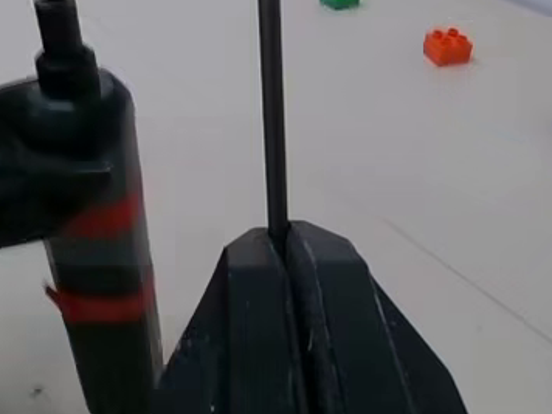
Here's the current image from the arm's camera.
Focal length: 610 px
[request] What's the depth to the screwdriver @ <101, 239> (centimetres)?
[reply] 18 centimetres
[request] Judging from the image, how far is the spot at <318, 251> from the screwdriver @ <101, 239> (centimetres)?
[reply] 11 centimetres
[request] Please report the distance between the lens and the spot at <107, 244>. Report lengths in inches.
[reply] 7 inches
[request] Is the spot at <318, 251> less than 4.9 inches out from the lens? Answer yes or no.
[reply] yes
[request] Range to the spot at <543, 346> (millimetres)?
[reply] 329 millimetres
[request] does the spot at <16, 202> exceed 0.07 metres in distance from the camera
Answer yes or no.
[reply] yes
